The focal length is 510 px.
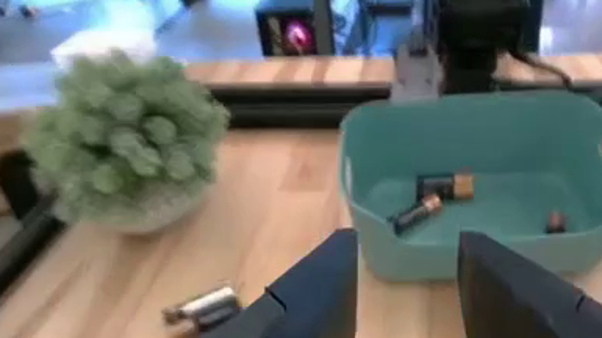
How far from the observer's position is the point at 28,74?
2373 millimetres

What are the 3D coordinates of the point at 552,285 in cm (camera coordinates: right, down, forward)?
(3.8, 1.8, 7.3)

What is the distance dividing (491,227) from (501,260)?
331 mm

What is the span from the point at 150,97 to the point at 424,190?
0.746ft

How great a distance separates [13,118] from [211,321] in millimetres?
1957

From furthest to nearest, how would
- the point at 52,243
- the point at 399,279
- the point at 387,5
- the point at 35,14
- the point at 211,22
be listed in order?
the point at 35,14, the point at 211,22, the point at 387,5, the point at 52,243, the point at 399,279

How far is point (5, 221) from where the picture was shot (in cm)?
191.3

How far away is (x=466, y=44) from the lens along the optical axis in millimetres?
460

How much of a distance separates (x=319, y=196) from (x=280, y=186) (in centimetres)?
4.1

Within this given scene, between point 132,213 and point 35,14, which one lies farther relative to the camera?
point 35,14

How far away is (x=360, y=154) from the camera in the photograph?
1.383ft

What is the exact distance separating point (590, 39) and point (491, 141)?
2556 mm

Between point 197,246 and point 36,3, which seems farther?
point 36,3

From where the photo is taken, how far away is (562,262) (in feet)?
1.072

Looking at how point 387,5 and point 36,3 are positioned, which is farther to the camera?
point 36,3

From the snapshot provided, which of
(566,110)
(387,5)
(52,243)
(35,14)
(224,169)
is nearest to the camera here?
(566,110)

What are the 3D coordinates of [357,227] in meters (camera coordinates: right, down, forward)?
(0.039, 0.039, 0.339)

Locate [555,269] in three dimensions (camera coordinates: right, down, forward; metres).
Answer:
(0.178, 0.071, 0.333)

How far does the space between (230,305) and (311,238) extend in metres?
0.091

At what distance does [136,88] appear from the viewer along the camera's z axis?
1.259 feet

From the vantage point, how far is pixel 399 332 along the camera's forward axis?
0.330 meters

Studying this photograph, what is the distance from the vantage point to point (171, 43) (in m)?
3.091

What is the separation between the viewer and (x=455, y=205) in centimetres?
41.7
